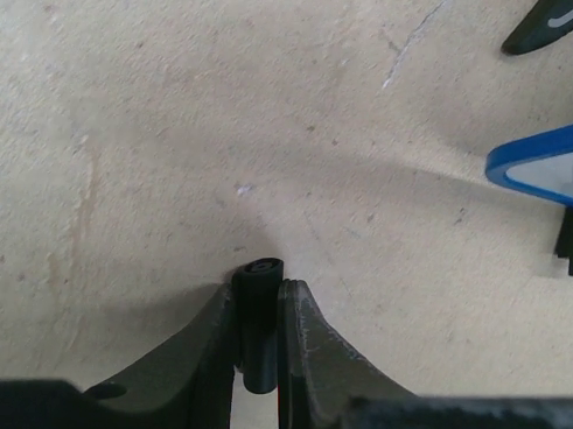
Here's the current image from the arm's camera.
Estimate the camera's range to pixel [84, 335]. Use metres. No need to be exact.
about 0.14 metres

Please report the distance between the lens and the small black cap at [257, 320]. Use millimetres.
about 141 millimetres

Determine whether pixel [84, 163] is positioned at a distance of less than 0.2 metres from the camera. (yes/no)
yes

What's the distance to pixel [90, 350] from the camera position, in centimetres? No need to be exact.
about 14 centimetres

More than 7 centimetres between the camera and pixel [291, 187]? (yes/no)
yes

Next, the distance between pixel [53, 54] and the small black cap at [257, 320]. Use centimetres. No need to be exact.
about 9 centimetres

